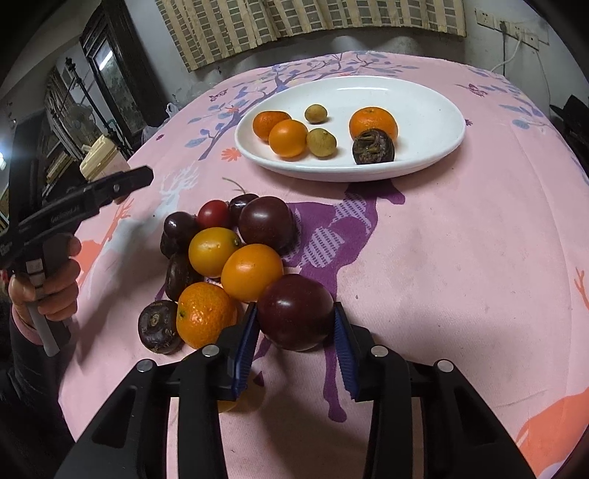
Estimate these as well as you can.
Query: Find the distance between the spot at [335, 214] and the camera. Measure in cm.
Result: 16.6
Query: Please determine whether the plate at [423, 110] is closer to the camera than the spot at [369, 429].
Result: No
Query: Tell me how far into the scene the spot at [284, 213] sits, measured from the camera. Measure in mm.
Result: 144
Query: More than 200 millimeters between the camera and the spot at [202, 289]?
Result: No
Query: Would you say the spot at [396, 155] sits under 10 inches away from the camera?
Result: Yes
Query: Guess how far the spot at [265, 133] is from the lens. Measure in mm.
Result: 219
